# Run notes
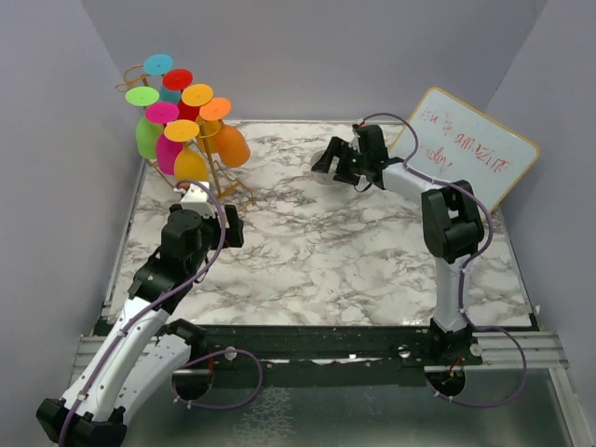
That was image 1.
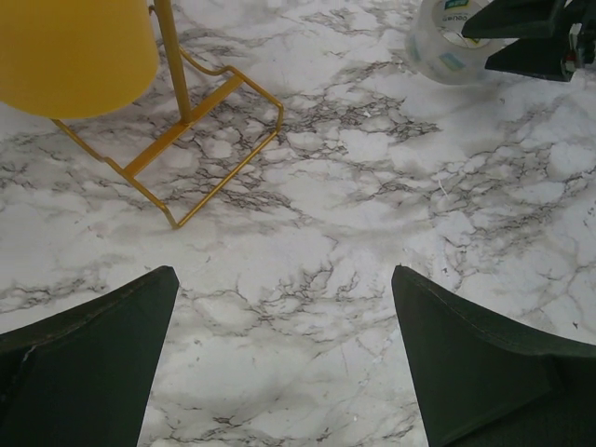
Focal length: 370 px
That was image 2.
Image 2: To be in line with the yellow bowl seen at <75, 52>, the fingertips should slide 3.4 inches to the left.
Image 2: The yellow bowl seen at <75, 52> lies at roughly 5.8 inches from the camera.
